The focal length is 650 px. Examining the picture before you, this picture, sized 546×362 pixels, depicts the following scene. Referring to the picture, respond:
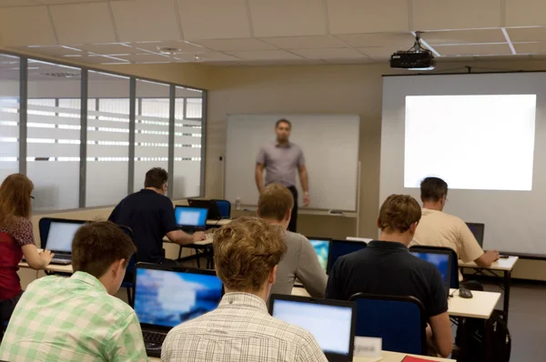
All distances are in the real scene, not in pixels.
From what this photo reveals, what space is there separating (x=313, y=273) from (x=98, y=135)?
17.7ft

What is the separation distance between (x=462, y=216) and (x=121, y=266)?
712 centimetres

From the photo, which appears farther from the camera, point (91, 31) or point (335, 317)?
point (91, 31)

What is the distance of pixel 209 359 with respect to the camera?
162 centimetres

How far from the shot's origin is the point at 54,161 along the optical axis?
7.52m

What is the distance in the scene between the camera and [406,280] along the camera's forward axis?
296 cm

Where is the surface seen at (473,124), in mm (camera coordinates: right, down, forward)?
(2658, -753, 8609)

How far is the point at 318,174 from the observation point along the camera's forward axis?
9.55 meters

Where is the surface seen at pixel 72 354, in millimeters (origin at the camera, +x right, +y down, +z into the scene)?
(-617, 533, 2000)

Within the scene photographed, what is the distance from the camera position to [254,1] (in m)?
5.96

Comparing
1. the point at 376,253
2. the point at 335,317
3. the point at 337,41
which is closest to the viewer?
the point at 335,317

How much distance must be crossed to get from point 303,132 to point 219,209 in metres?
1.71

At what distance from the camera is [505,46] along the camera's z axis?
21.1 ft

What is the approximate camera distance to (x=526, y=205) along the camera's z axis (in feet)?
27.4

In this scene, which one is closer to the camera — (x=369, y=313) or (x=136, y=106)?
(x=369, y=313)

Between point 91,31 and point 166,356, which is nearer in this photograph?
point 166,356

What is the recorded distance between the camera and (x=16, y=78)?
7016mm

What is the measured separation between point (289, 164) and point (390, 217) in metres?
5.79

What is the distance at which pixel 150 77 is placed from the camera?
910cm

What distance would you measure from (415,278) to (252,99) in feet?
24.9

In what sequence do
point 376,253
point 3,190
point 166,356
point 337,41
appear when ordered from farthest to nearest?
point 337,41 → point 3,190 → point 376,253 → point 166,356

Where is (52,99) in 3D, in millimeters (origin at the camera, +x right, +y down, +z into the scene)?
(-2527, -932, 7441)

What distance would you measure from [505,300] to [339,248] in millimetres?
2109
